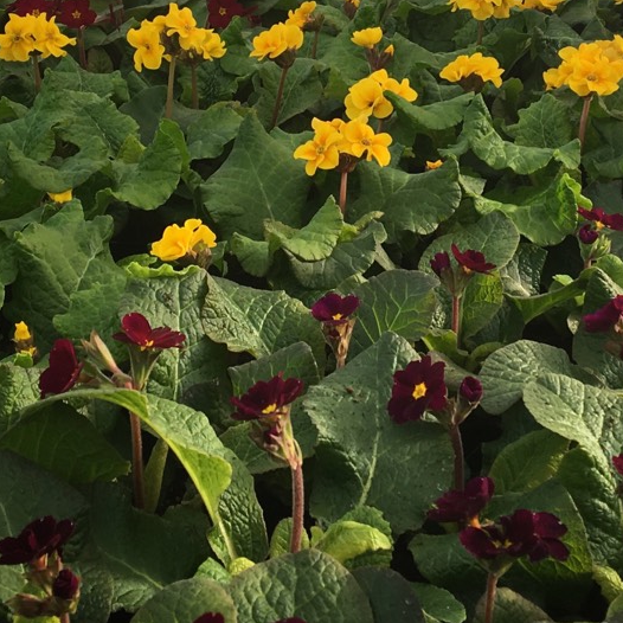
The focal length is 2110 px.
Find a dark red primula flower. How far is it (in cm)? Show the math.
Location: (516, 539)
Opposite edges: (461, 541), (567, 532)
Size in the image = sqrt((567 - 461)^2 + (541 - 532)^2) = 106 px
Physical size ≈ 4.3 cm
Distance = focal length * physical size / size in the image = 2110 * 4.3 / 106 = 85.6 cm
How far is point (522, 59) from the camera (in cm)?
152.0
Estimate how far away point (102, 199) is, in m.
1.178
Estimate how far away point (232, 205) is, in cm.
119.0
